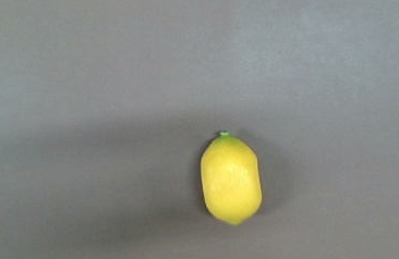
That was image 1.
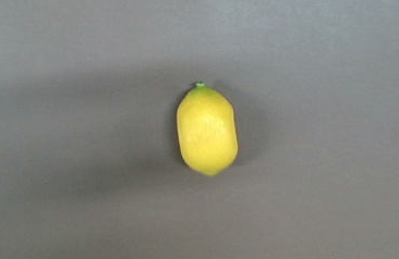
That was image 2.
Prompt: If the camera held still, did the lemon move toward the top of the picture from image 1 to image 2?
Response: yes

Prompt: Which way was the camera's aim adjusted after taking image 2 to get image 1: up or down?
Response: up

